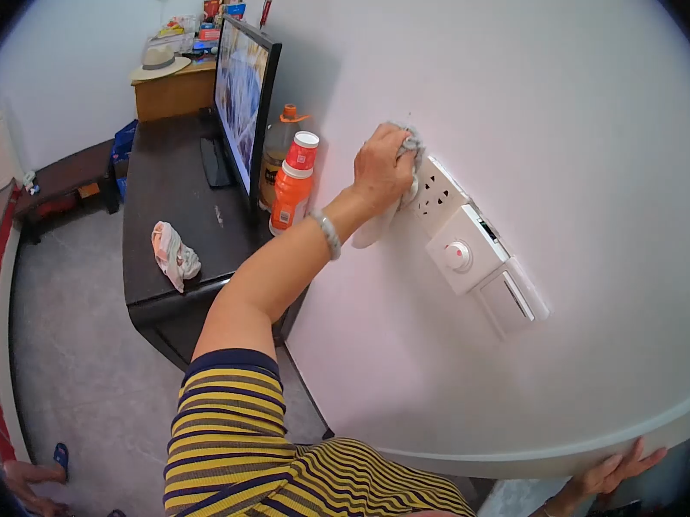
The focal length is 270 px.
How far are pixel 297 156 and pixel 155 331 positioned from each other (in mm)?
533

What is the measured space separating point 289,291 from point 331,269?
39.0cm

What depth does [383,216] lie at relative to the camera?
1.306ft

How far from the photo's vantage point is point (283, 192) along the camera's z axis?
614 millimetres

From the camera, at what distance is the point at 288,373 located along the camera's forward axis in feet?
4.138

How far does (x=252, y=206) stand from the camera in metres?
0.643

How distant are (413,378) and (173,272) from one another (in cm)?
56.7

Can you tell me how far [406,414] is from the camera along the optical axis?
532 millimetres

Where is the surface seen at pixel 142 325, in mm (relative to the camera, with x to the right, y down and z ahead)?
(-492, 159, 493)

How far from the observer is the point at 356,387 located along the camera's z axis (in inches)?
27.72

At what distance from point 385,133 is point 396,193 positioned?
0.083m

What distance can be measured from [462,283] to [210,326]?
0.984 feet

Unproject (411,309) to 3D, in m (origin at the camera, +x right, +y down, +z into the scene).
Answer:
(0.113, 0.086, 0.439)

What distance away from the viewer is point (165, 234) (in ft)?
1.793

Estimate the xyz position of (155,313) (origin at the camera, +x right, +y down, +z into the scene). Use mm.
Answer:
(-443, 126, 495)

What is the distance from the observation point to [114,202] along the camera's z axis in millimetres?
1116

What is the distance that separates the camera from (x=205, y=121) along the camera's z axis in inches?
36.98
